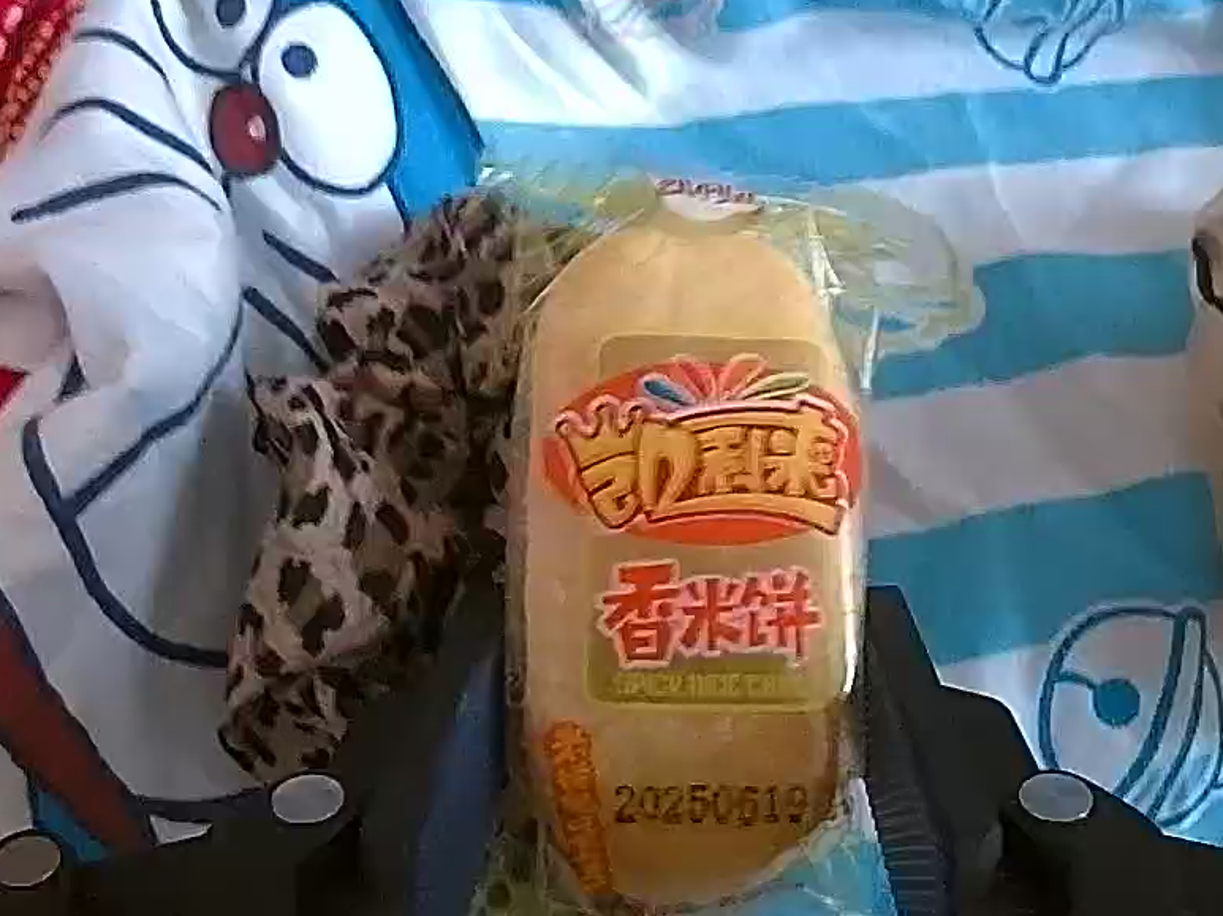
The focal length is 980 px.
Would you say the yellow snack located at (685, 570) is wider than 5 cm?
No
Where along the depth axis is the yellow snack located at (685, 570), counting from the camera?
10.4 cm
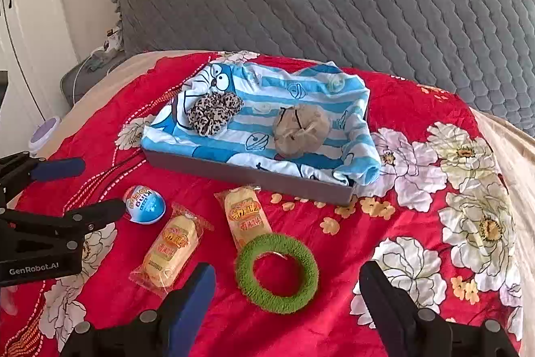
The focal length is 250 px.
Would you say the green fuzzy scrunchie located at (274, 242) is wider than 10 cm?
No
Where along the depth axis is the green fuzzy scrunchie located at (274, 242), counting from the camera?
22.6 cm
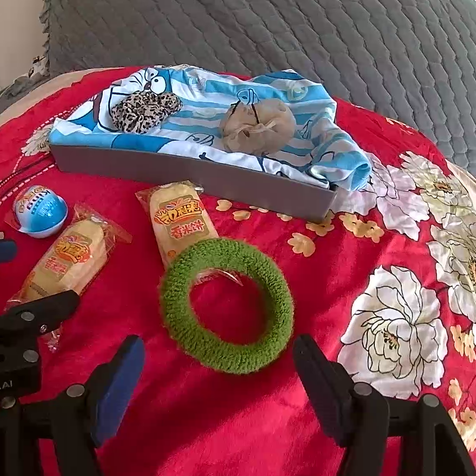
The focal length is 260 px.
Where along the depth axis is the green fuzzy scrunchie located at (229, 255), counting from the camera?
14.1 cm
